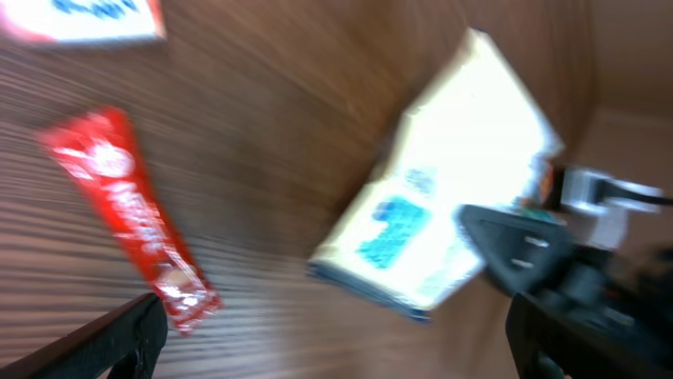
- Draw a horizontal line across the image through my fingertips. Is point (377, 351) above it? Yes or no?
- no
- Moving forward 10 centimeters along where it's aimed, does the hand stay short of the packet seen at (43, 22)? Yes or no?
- no
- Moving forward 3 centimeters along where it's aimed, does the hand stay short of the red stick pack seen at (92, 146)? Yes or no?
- yes
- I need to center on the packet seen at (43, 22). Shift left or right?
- left
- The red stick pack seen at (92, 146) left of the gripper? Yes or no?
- yes
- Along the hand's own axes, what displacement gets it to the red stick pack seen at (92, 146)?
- left by 11.4 centimeters, up by 2.1 centimeters and forward by 7.9 centimeters
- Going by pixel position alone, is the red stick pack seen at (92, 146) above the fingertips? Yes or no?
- yes
